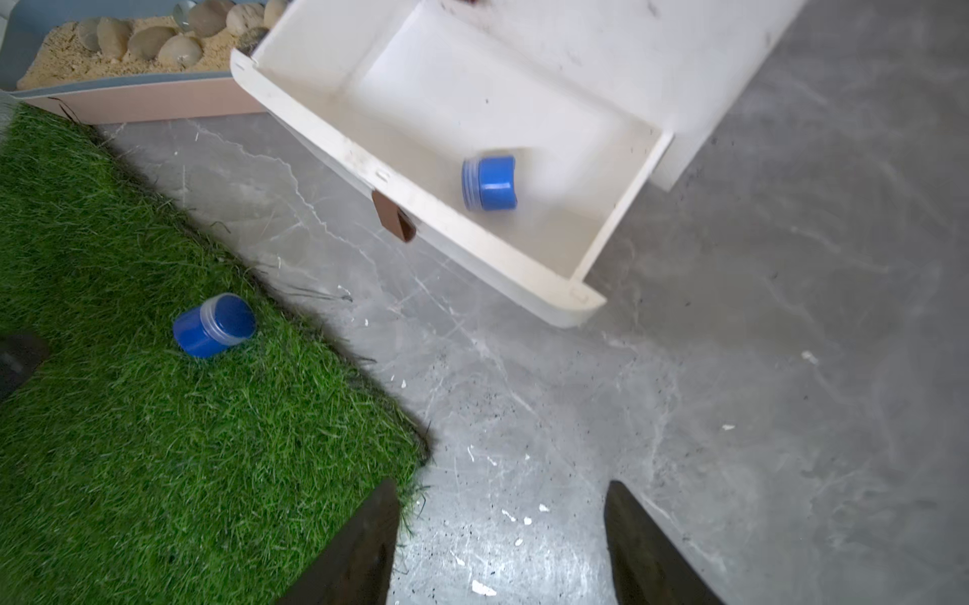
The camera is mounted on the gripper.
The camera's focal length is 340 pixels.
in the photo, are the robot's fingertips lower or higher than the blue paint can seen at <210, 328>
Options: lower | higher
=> lower
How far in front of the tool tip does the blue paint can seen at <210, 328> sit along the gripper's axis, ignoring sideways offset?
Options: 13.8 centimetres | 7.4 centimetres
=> 13.8 centimetres
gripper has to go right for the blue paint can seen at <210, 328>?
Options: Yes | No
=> No
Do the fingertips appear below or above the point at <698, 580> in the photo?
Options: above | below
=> above
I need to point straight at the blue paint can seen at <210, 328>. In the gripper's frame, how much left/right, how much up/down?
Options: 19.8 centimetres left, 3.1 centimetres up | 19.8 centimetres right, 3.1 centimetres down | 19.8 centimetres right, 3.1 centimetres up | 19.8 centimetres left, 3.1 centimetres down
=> 19.8 centimetres left, 3.1 centimetres down
